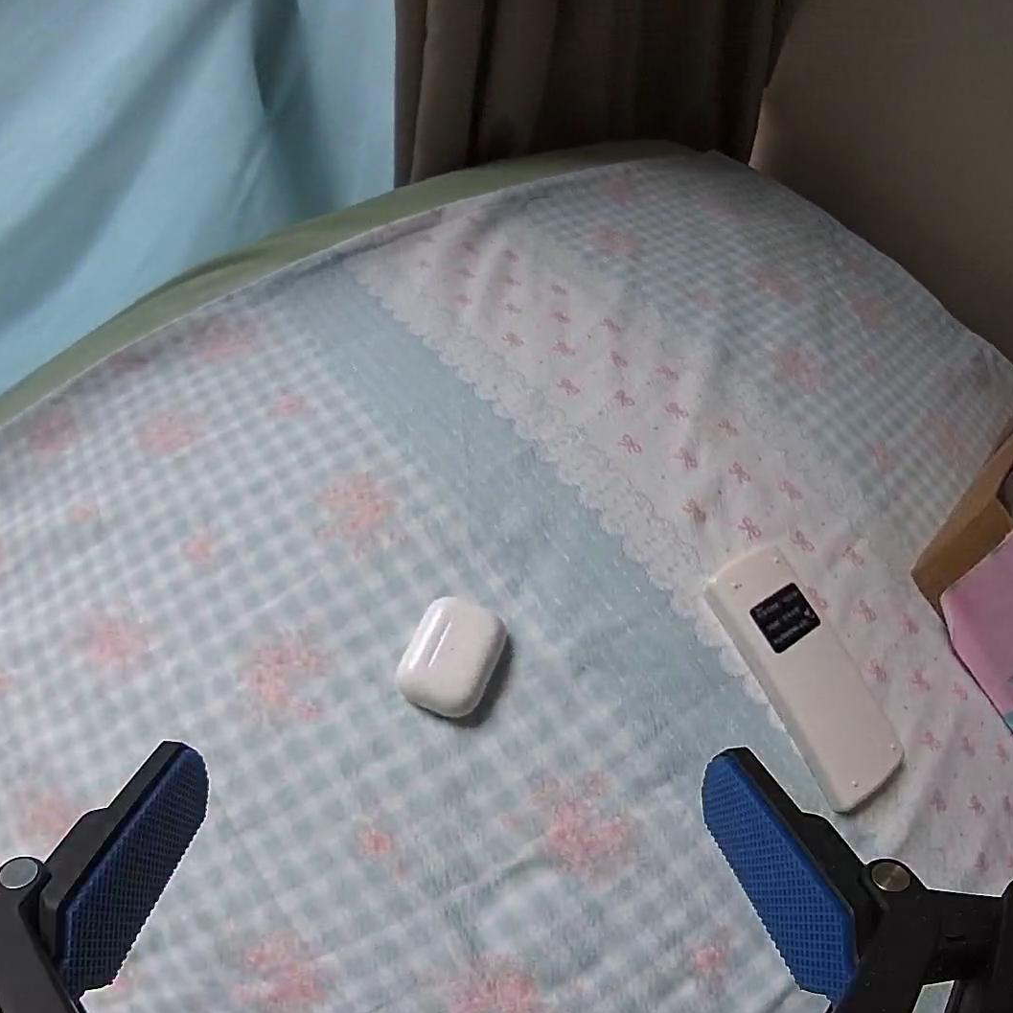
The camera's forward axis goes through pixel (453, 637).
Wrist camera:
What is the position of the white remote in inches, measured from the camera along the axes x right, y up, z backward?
[7.1, -1.6, -11.1]
